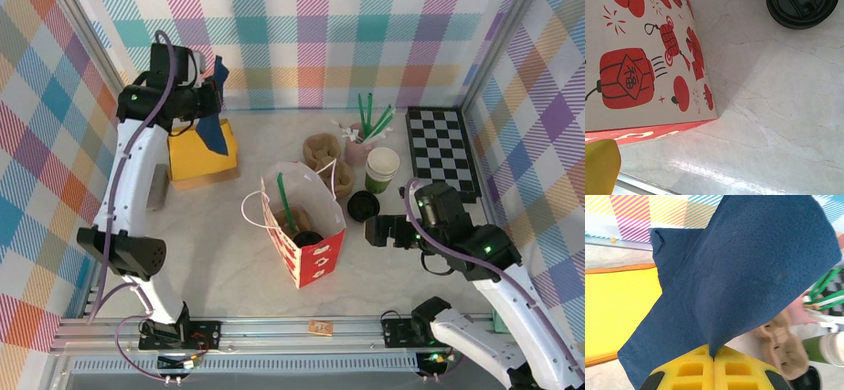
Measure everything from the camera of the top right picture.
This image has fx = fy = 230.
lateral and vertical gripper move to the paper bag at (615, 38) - Left 8 cm / up 1 cm
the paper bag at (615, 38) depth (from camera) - 17 cm
